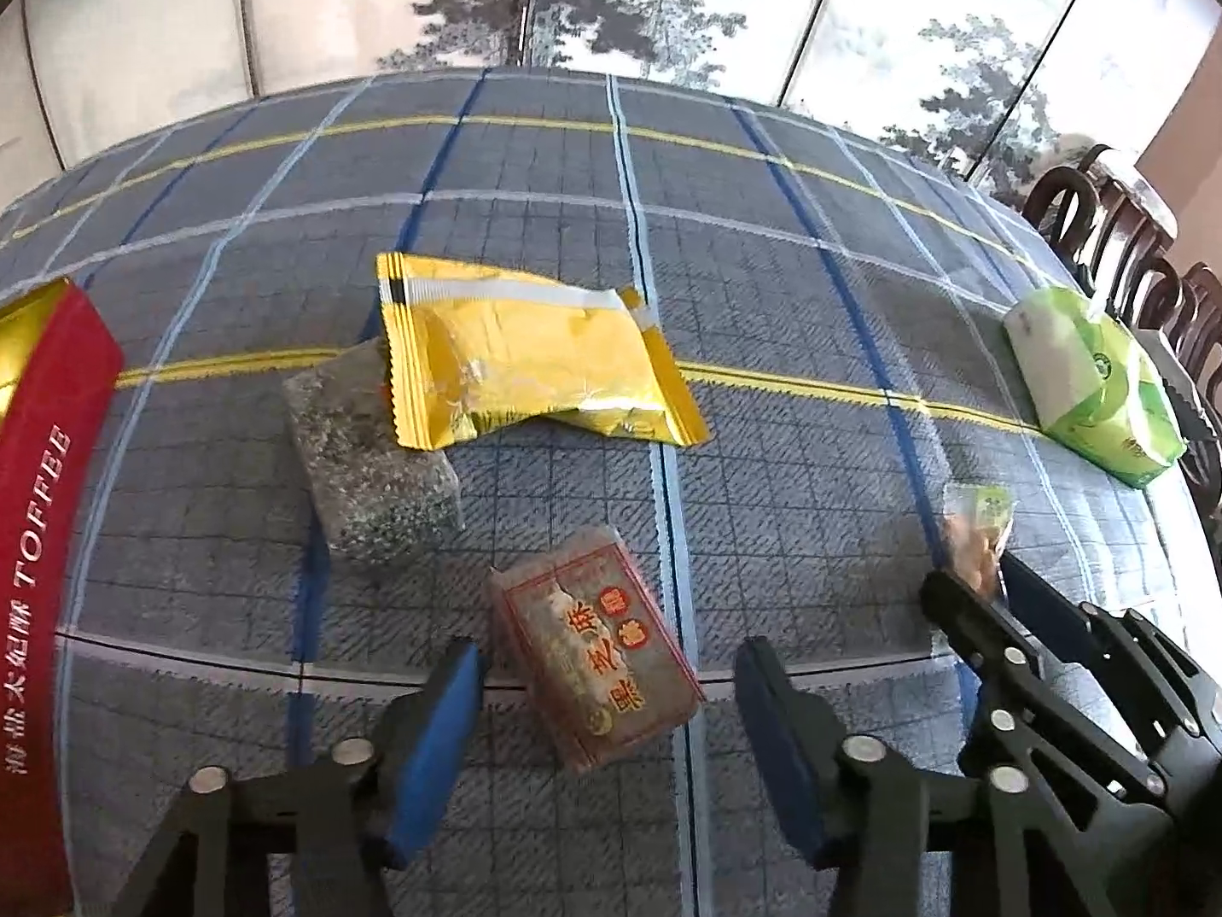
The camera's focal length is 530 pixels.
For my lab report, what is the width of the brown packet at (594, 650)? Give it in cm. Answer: 3.6 centimetres.
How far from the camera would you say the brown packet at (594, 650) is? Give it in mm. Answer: 114 millimetres.
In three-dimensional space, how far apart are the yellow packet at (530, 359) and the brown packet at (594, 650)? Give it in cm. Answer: 8.2 centimetres.
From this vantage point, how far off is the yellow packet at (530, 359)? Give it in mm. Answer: 144 millimetres.
